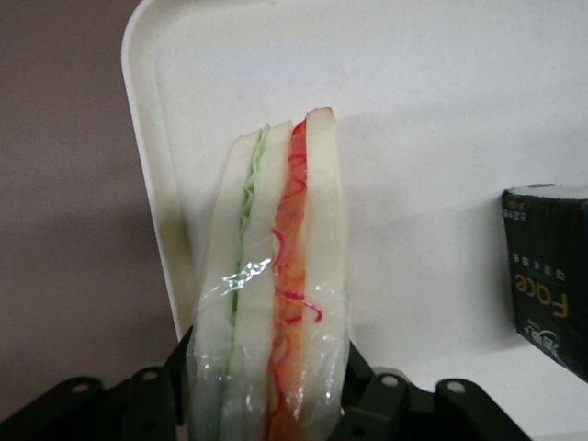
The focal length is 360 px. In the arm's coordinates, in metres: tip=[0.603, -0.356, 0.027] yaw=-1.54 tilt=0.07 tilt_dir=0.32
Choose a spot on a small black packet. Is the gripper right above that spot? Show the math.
Small black packet: at (546, 216)
Spot straight below the gripper: (270, 339)
Gap right in the picture: about 0.113 m
Gap up in the picture: about 0.056 m
Picture right, in the arm's axes = (cos(yaw), sin(yaw)) = (cos(-1.54), sin(-1.54)) = (0.031, -1.000)
Picture up, in the arm's axes = (-sin(yaw), cos(yaw)) = (1.000, 0.031)
Move = gap right * picture right + gap up * picture up = 0.113 * (0.031, -1.000) + 0.056 * (1.000, 0.031) = (0.060, -0.111) m
Goal = tip + move = (0.603, -0.356) + (0.060, -0.111) = (0.663, -0.467) m
Length of the move = sqrt(0.060^2 + (-0.111)^2) = 0.126 m
Lined up (within 0.02 m)? 0.126 >= 0.02, so no
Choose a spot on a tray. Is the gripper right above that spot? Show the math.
Tray: at (457, 98)
Spot straight below the gripper: (270, 339)
Gap right in the picture: about 0.089 m
Gap up in the picture: about 0.109 m
Picture right, in the arm's axes = (cos(yaw), sin(yaw)) = (cos(-1.54), sin(-1.54)) = (0.031, -1.000)
Picture up, in the arm's axes = (-sin(yaw), cos(yaw)) = (1.000, 0.031)
Move = gap right * picture right + gap up * picture up = 0.089 * (0.031, -1.000) + 0.109 * (1.000, 0.031) = (0.112, -0.086) m
Goal = tip + move = (0.603, -0.356) + (0.112, -0.086) = (0.715, -0.442) m
Length of the move = sqrt(0.112^2 + (-0.086)^2) = 0.141 m
Lined up (within 0.02 m)? 0.141 >= 0.02, so no
